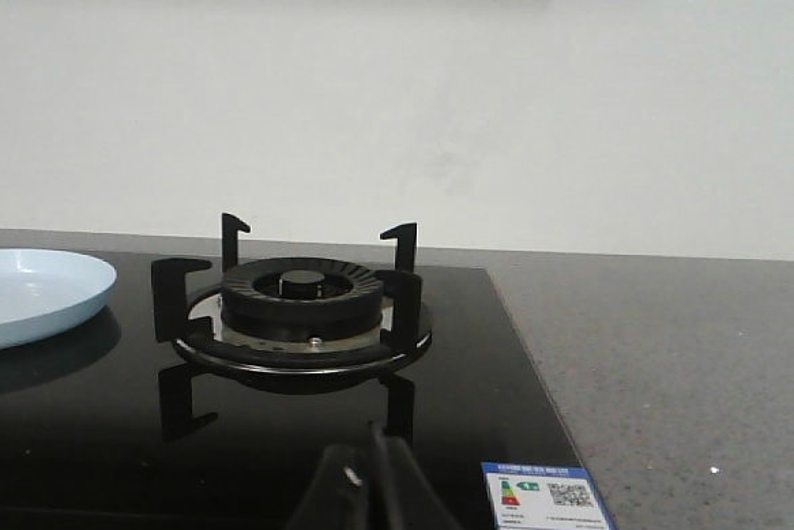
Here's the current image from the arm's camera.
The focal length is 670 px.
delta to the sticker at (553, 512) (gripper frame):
Right: 8 centimeters; down: 10 centimeters; forward: 13 centimeters
